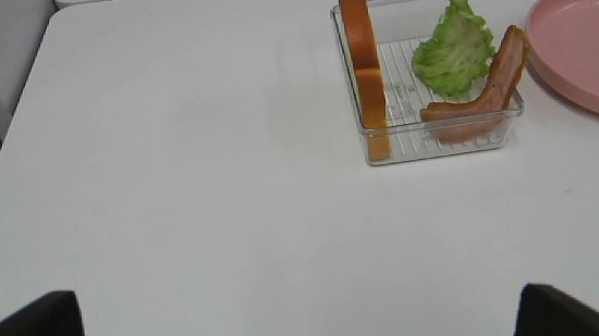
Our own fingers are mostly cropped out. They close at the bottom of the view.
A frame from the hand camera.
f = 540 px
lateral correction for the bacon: right
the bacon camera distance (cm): 45.4
